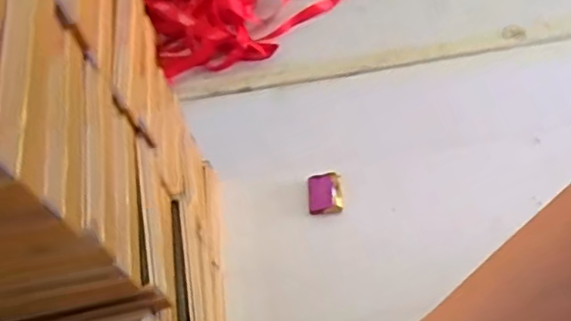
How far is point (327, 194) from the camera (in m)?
0.56
